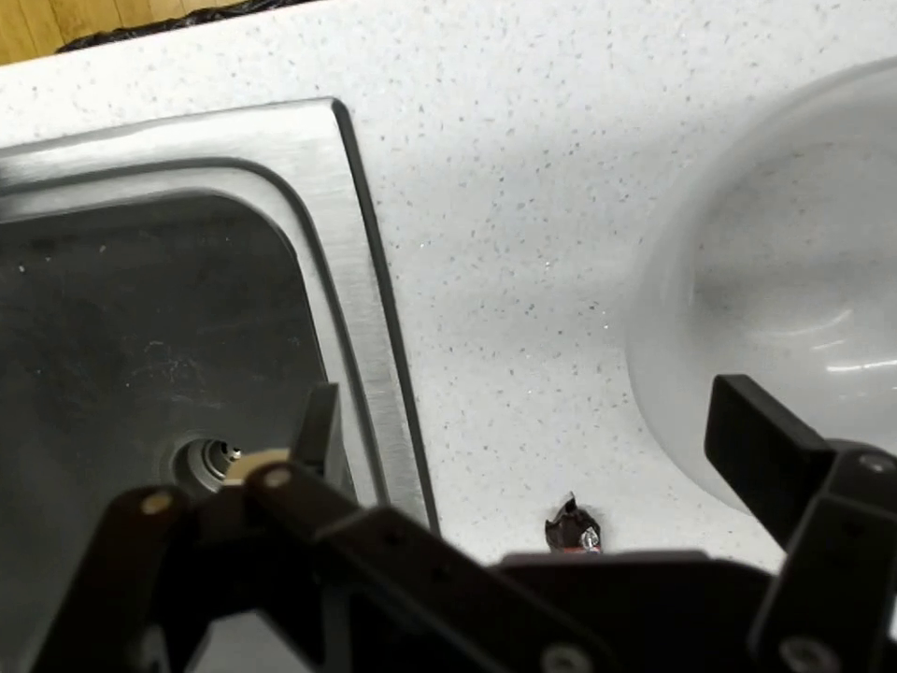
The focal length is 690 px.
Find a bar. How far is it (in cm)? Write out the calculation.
Location: (574, 531)
Endpoints: (545, 522), (597, 522)
Span in pixels = 597 - 545 = 52 px
Physical span ≈ 3.2 cm
Distance from the camera = focal length · physical span / span in pixels = 690 · 3.2 / 52 = 42.5 cm
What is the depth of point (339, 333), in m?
0.393
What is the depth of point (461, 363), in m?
0.396
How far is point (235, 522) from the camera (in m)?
0.114
